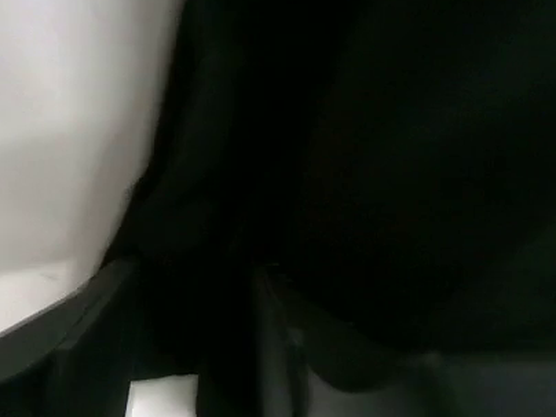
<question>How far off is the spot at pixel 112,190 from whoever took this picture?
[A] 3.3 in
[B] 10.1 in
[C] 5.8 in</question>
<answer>[C]</answer>
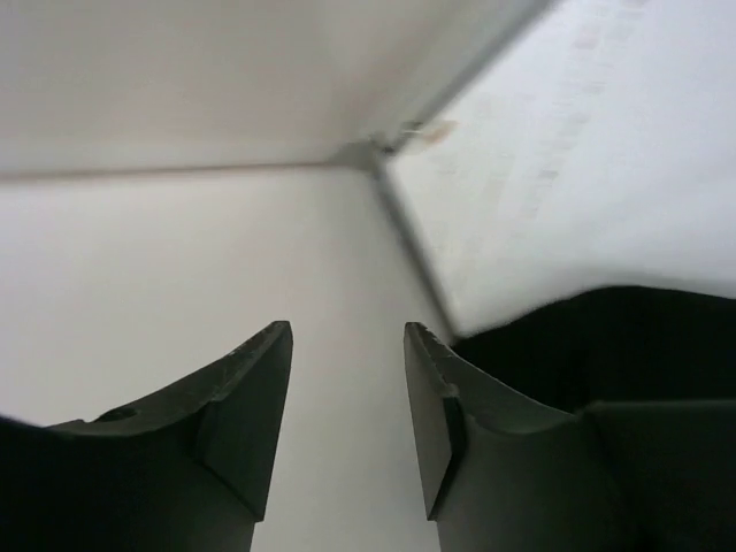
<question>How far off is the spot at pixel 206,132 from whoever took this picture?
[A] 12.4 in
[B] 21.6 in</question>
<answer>[A]</answer>
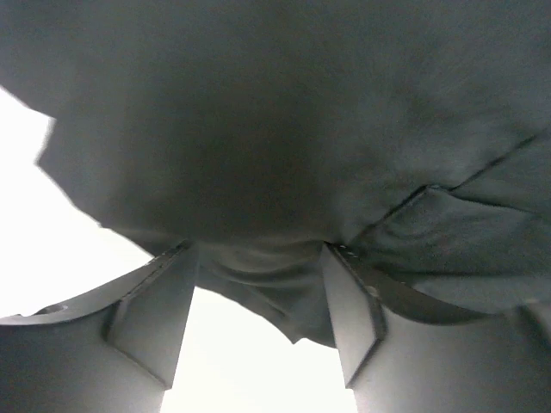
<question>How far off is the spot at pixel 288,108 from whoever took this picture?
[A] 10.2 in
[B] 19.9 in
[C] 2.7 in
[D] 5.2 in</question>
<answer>[D]</answer>
